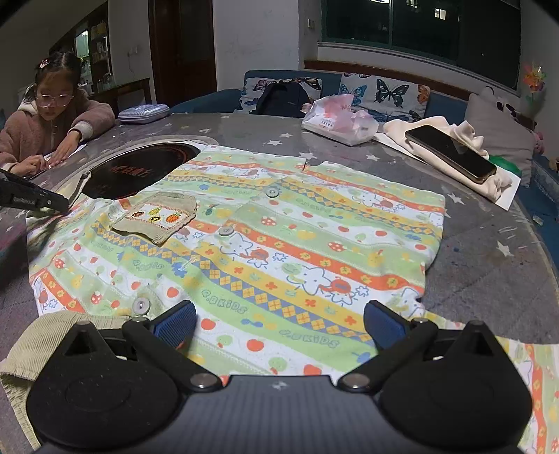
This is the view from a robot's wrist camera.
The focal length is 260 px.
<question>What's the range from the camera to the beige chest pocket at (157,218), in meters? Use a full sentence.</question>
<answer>The beige chest pocket at (157,218) sits 0.226 m from the camera.</answer>
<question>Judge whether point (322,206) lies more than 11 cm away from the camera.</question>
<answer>yep</answer>
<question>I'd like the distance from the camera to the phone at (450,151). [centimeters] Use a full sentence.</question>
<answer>The phone at (450,151) appears at a camera distance of 33.1 cm.</answer>
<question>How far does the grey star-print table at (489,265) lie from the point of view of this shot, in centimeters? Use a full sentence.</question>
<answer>From the lens, the grey star-print table at (489,265) is about 18.1 cm away.</answer>
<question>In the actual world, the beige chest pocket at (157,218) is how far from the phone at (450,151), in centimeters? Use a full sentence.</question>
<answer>The distance of the beige chest pocket at (157,218) from the phone at (450,151) is about 42.1 cm.</answer>
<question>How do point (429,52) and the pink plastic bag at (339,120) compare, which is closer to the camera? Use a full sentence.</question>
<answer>Looking at point (429,52) and the pink plastic bag at (339,120), what sits nearer the lens is the pink plastic bag at (339,120).</answer>
